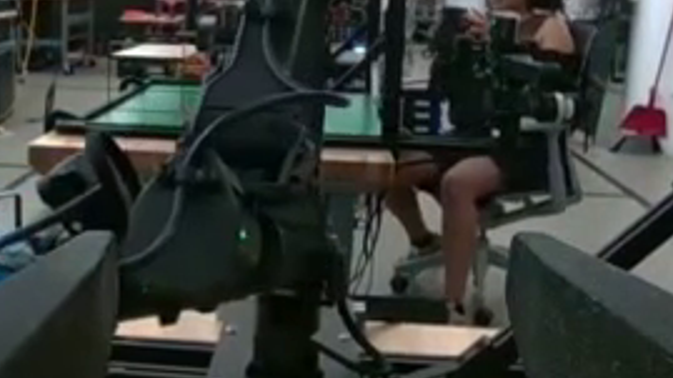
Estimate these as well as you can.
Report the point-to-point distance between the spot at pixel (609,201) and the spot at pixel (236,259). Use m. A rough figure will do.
4.2 m
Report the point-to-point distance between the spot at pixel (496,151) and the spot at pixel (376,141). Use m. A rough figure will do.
0.3 m
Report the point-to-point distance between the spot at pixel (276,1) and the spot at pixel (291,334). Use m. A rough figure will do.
0.3 m
